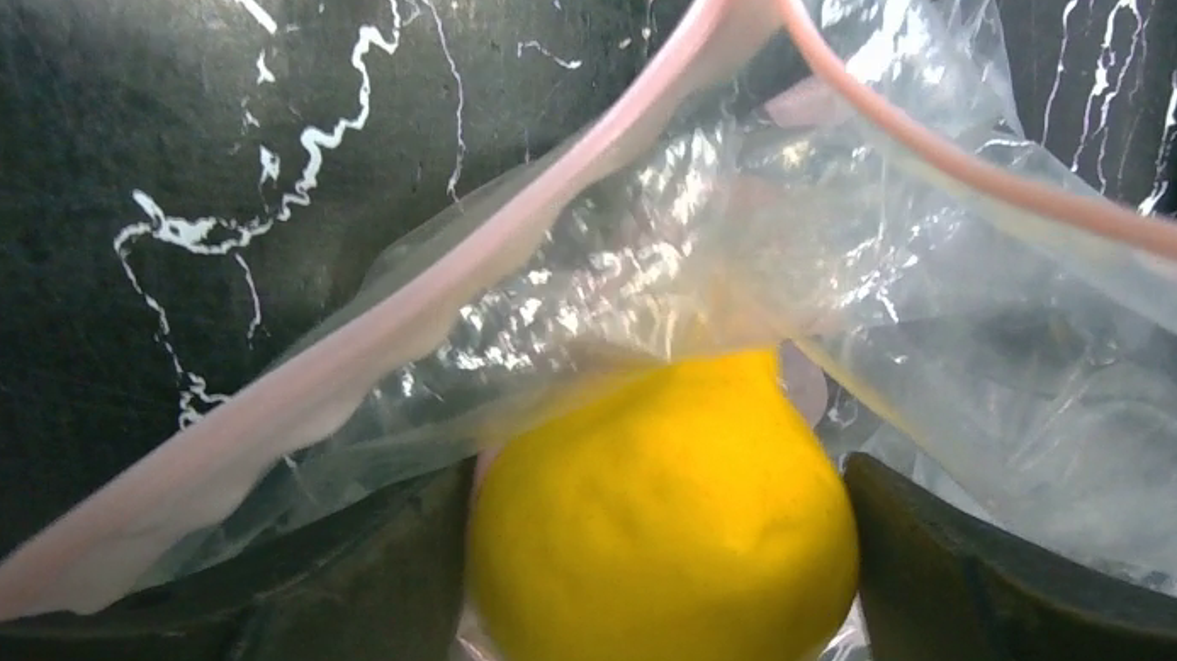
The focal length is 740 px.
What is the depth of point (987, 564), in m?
0.09
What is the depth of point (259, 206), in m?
0.12
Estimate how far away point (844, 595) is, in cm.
12.1
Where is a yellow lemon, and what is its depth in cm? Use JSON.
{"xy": [666, 559], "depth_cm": 10.9}
